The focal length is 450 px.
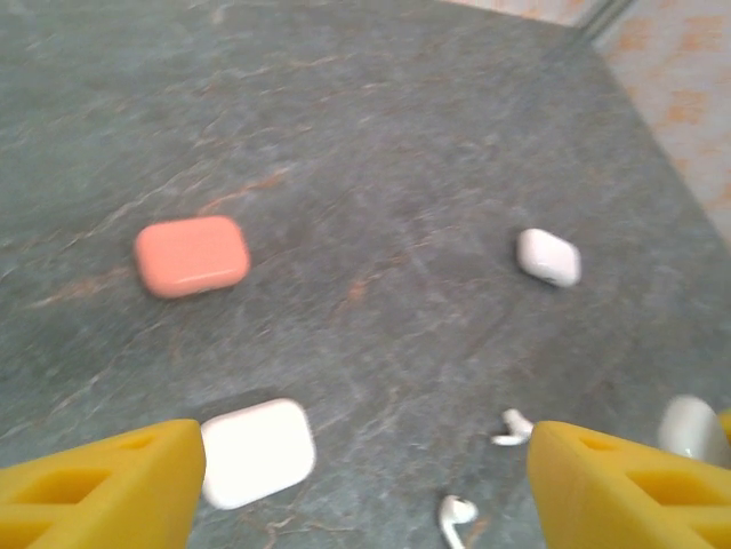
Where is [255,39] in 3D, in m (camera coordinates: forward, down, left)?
(0.379, -0.200, 0.089)

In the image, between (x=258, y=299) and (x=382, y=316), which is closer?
(x=258, y=299)

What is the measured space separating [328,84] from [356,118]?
0.041 meters

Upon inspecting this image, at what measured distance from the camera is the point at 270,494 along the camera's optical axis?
0.236 meters

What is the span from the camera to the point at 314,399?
0.268 meters

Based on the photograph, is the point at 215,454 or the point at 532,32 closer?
the point at 215,454

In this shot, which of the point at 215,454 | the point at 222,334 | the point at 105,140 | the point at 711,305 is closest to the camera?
the point at 215,454

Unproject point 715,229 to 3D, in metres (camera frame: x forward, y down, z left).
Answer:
(0.590, -0.061, -0.472)

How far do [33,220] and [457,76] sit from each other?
418 mm

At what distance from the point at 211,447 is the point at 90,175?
178 mm

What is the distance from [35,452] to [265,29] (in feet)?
1.167

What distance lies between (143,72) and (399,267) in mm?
230

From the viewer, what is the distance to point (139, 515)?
0.069 metres

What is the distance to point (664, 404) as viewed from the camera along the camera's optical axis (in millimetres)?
398

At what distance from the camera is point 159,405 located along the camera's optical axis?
232mm

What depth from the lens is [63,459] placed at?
0.072 m

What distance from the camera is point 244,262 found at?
270 mm

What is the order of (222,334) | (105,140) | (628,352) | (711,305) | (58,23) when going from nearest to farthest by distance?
(222,334)
(105,140)
(58,23)
(628,352)
(711,305)

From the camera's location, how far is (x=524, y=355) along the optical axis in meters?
0.354

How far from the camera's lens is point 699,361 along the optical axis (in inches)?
17.65

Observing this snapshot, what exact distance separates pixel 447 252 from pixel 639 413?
8.51 inches

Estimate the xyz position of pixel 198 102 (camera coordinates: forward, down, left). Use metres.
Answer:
(0.326, -0.126, 0.118)

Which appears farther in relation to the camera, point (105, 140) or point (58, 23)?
point (58, 23)
